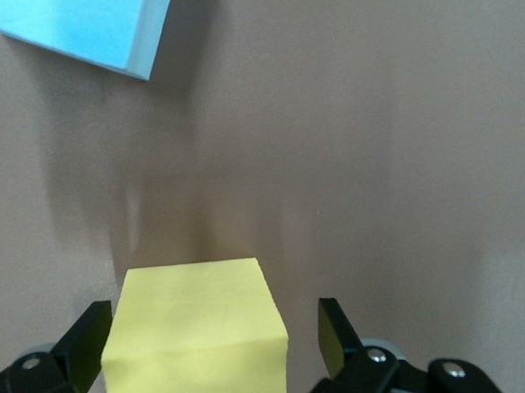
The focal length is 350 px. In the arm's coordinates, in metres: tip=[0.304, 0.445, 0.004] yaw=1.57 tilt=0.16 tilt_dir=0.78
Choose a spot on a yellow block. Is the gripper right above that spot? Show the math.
Yellow block: pixel (192, 324)
Going straight down, the gripper lands at: (214, 294)
Offset right in the picture ~ -0.010 m
Offset up in the picture ~ 0.019 m, ignoring height (the point only appears below the landing spot because of the viewpoint)
Picture right, in the arm's axes = (cos(yaw), sin(yaw)) = (cos(1.57), sin(1.57)) = (0.001, 1.000)
Picture up, in the arm's axes = (-sin(yaw), cos(yaw)) = (-1.000, 0.001)
Move = offset right * picture right + offset up * picture up = -0.010 * (0.001, 1.000) + 0.019 * (-1.000, 0.001) = (-0.019, -0.010) m
Goal = tip + move = (0.304, 0.445) + (-0.019, -0.010) = (0.285, 0.435) m
Length of the move = sqrt((-0.019)**2 + (-0.010)**2) = 0.021 m
Lined up (within 0.02 m)? 0.021 >= 0.02, so no
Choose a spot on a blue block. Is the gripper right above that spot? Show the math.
Blue block: pixel (75, 6)
Going straight down, the gripper lands at: (214, 294)
Offset right in the picture ~ -0.034 m
Offset up in the picture ~ 0.118 m
Picture right, in the arm's axes = (cos(yaw), sin(yaw)) = (cos(1.57), sin(1.57)) = (0.001, 1.000)
Picture up, in the arm's axes = (-sin(yaw), cos(yaw)) = (-1.000, 0.001)
Move = offset right * picture right + offset up * picture up = -0.034 * (0.001, 1.000) + 0.118 * (-1.000, 0.001) = (-0.118, -0.034) m
Goal = tip + move = (0.304, 0.445) + (-0.118, -0.034) = (0.186, 0.411) m
Length of the move = sqrt((-0.118)**2 + (-0.034)**2) = 0.123 m
Lined up (within 0.02 m)? 0.123 >= 0.02, so no
